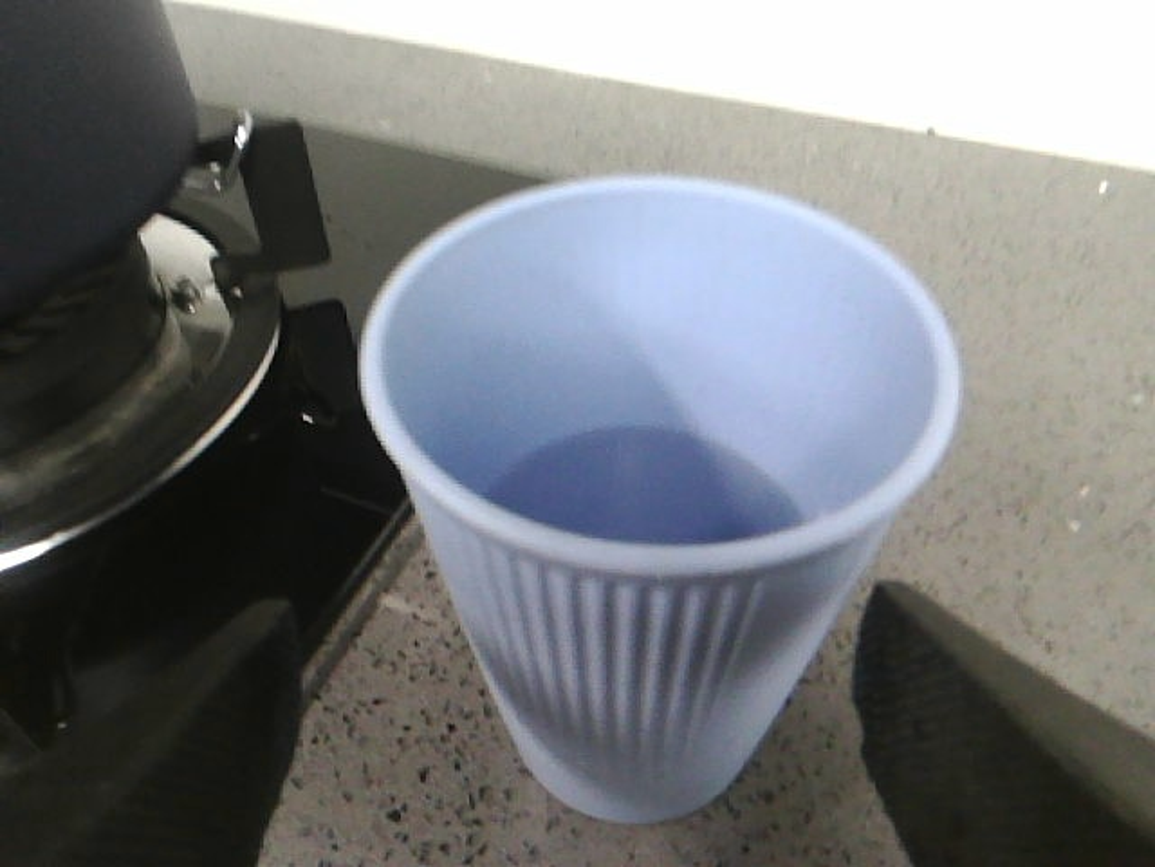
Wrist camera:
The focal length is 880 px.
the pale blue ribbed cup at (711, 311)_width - 0.08 m
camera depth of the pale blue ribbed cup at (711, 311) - 0.16 m
